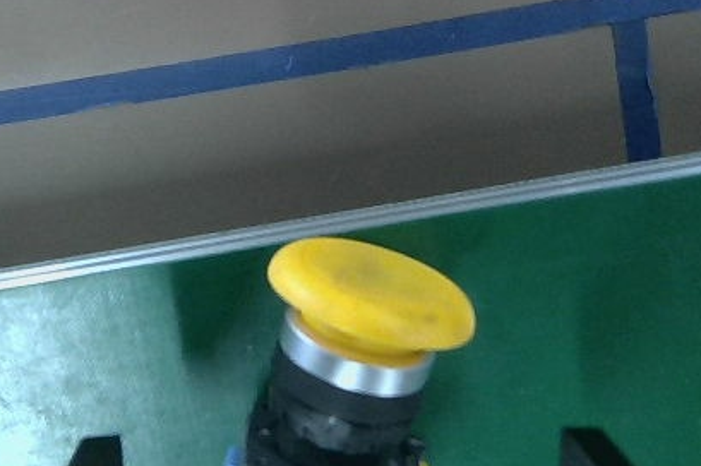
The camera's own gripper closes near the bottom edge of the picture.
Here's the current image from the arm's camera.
**Question:** Need the vertical delta between the gripper's pointing axis and the yellow button in gripper coordinates.
**Answer:** Up by 1.3 inches.

